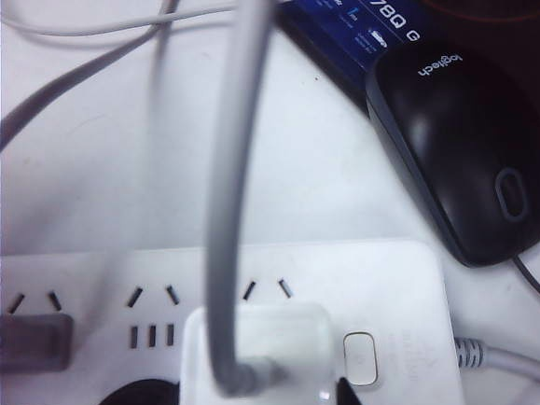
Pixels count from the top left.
From the viewpoint of this photo, the black rounded computer mouse at (467,132) is 17.3 centimetres away.
The longest visible dimension of the black rounded computer mouse at (467,132) is 10.4 centimetres.
The true width of the black rounded computer mouse at (467,132) is 6.0 centimetres.
